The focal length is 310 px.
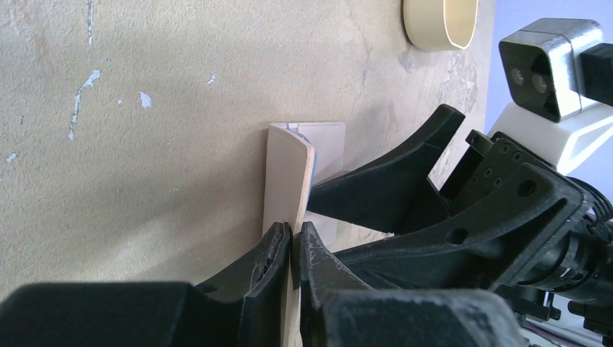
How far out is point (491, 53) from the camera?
0.576m

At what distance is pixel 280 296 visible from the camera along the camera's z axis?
0.337 feet

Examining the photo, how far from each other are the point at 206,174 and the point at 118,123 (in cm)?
5.1

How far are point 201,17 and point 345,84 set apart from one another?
0.424ft

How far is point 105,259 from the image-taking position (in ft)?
0.463

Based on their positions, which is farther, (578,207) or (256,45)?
(256,45)

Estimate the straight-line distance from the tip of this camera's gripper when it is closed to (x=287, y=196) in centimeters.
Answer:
1.8

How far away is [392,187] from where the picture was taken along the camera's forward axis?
0.216 m

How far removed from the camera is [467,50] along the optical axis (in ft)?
1.537

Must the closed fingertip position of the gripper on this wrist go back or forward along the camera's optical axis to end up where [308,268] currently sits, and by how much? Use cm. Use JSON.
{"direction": "back", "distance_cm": 6.1}

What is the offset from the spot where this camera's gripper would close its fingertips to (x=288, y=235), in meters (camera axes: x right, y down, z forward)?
(-0.002, -0.001, -0.020)

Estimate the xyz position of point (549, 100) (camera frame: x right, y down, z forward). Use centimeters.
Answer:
(11.5, -3.6, 14.8)

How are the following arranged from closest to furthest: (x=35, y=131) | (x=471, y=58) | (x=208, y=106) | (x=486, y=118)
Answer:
1. (x=35, y=131)
2. (x=208, y=106)
3. (x=471, y=58)
4. (x=486, y=118)

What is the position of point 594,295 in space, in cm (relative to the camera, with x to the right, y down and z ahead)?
(16.5, 6.9, 17.9)

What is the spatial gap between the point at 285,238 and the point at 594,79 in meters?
0.150

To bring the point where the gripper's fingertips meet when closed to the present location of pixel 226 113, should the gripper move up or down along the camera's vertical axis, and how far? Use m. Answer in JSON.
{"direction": "up", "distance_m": 0.061}

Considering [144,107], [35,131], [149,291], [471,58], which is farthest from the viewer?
[471,58]

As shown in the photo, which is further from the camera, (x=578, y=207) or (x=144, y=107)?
(x=144, y=107)

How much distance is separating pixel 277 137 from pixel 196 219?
6.4 cm

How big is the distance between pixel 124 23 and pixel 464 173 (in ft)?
0.669

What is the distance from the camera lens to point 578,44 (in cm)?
13.2

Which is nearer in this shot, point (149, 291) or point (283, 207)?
point (149, 291)

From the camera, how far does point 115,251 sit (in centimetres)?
14.4

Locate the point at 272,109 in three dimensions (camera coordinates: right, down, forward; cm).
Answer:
(-2.5, -4.3, 20.2)

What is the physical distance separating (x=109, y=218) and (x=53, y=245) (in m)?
0.022

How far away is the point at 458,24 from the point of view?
1.144ft

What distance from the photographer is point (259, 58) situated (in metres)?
0.188
